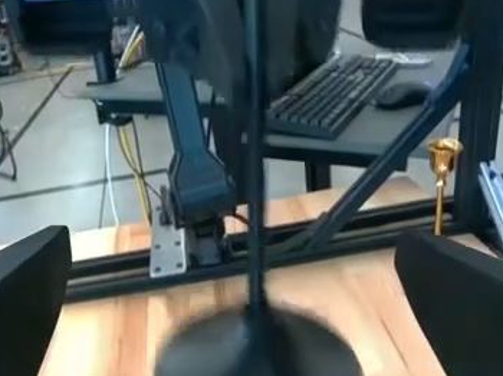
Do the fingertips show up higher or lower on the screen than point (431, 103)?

The fingertips are lower in the photo.

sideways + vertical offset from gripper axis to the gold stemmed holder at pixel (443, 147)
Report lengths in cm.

Move 24.4 centimeters to the right and 8.9 centimeters down.

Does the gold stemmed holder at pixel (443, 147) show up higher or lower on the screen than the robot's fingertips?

The gold stemmed holder at pixel (443, 147) is higher in the frame.

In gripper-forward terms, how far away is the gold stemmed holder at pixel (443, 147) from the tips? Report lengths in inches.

Close to 14.0 inches.

